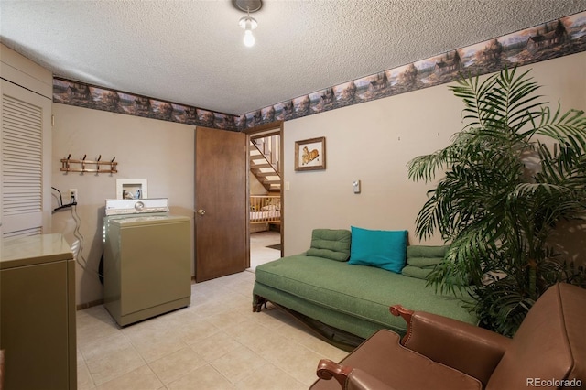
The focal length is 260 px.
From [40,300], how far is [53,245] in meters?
0.30

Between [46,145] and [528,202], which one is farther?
[46,145]

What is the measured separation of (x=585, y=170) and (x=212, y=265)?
3.87 meters

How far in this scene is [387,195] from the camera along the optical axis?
2672 mm

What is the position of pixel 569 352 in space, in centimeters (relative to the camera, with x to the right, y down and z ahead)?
(74, 42, 69)

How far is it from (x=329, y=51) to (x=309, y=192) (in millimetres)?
1656

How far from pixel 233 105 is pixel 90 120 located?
5.71ft

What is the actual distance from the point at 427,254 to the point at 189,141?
3351 mm

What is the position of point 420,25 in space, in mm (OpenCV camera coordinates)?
(940, -1250, 1899)

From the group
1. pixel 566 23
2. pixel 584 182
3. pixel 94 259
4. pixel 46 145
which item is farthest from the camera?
pixel 94 259

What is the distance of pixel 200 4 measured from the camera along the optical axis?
1659mm

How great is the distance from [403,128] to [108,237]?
10.6ft

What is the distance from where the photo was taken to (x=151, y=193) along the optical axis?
3408mm

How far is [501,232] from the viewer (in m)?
1.38

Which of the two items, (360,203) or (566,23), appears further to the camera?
(360,203)

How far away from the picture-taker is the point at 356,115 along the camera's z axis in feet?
9.52

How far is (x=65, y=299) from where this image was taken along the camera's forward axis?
3.63ft

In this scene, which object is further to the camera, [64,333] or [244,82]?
[244,82]

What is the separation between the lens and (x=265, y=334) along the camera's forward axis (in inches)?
92.8

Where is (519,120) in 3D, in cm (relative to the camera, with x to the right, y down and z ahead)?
(176, -58, 201)

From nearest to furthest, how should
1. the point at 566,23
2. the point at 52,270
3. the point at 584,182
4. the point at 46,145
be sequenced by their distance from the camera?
1. the point at 52,270
2. the point at 584,182
3. the point at 566,23
4. the point at 46,145

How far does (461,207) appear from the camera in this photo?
5.49 feet

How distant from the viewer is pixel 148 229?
262 cm
